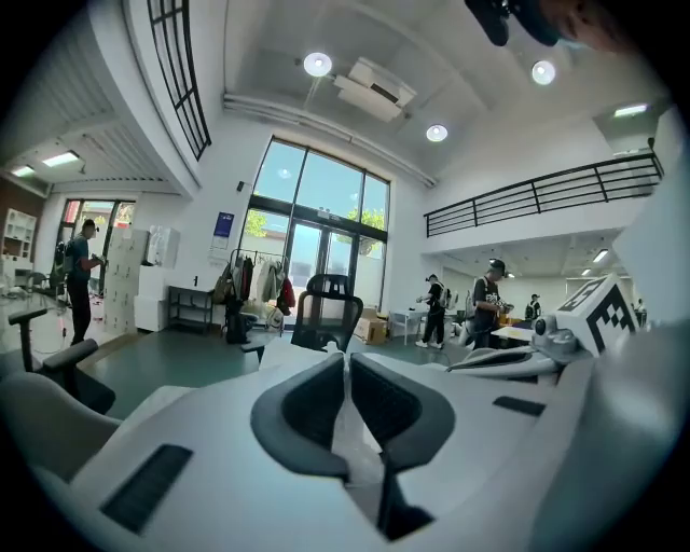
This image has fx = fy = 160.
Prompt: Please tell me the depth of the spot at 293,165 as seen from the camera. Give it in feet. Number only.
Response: 10.7

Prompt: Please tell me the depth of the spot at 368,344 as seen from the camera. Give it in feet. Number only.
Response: 9.9

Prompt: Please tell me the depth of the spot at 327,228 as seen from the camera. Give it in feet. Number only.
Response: 12.0

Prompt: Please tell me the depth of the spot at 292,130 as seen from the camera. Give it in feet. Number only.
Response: 9.6

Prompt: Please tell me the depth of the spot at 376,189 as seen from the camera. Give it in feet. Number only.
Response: 13.9

